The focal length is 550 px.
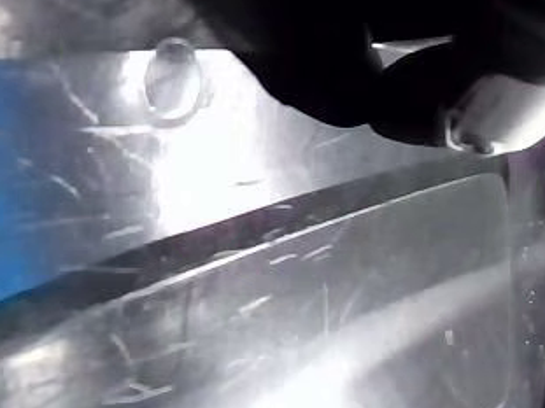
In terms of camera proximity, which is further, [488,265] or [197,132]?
[488,265]

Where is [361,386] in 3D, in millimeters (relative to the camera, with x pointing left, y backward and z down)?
(-18, -120, 38)

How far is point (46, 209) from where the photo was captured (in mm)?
73

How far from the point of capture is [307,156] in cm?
10.7

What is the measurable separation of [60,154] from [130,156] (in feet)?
0.036

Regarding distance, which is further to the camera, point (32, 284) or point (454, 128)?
point (454, 128)

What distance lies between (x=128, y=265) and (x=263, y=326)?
0.030 m

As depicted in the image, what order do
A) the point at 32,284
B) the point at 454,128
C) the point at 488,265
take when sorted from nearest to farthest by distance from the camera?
the point at 32,284, the point at 454,128, the point at 488,265

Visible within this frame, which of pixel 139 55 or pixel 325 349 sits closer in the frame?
pixel 139 55

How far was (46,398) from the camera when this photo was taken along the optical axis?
0.073 meters

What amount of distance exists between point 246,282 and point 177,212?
0.75 inches

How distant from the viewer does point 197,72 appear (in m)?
0.089

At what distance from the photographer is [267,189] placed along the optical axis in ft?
0.328

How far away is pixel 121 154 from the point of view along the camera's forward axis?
8.0 centimetres

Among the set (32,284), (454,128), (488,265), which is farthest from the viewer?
(488,265)

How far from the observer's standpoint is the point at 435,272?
0.444 ft

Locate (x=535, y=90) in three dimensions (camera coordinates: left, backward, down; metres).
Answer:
(-0.033, -0.077, -0.015)

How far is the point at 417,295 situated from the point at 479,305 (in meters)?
0.027

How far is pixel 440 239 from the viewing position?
0.448ft

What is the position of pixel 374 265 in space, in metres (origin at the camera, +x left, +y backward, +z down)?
(-0.021, -0.120, 0.013)

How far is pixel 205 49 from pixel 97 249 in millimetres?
37

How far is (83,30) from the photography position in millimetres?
75

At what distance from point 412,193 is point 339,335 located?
3.6 cm
